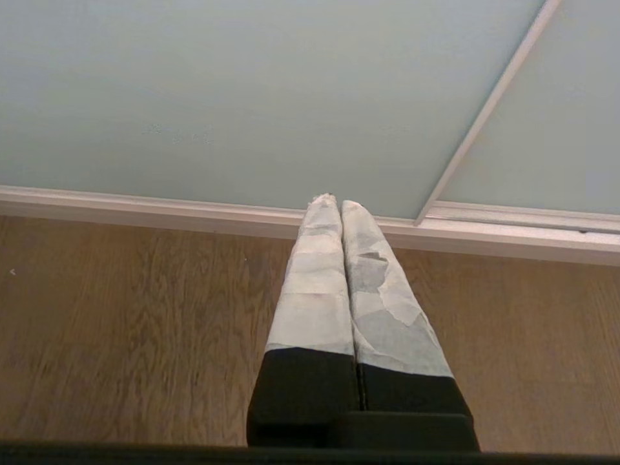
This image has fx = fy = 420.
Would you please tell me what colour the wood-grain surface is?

The wood-grain surface is brown.

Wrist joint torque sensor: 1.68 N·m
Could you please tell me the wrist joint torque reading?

1.68 N·m

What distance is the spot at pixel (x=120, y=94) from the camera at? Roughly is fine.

The camera is 507 millimeters from the spot at pixel (x=120, y=94).

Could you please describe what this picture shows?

A gripper with its two tape-wrapped fingers held together points toward frosted, pale-framed panels that meet a brown wood-grain surface.

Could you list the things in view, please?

Gripper fingers, tape, frosted panels, pale frame, wood-grain surface.

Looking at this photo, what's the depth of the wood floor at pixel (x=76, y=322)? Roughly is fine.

663 millimeters from the camera.

